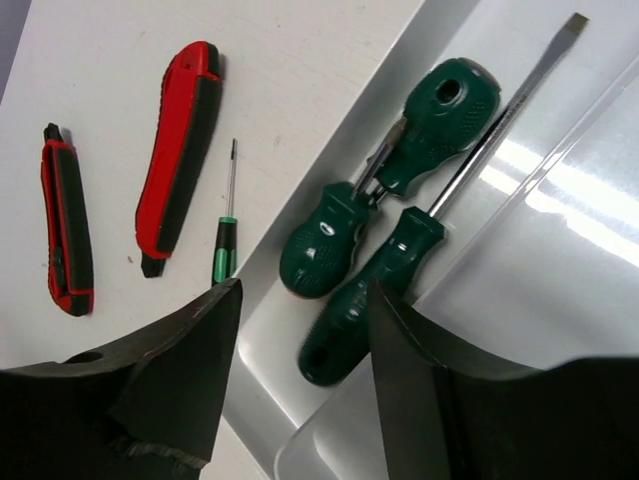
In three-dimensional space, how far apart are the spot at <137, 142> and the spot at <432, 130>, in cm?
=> Looks like 22.8 centimeters.
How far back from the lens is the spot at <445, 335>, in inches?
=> I'd say 3.6 inches.
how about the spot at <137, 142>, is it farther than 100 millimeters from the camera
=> yes
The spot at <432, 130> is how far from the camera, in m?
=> I'd say 0.159 meters.
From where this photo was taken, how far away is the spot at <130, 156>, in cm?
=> About 29.5 centimeters.
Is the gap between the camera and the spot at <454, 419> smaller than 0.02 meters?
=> no
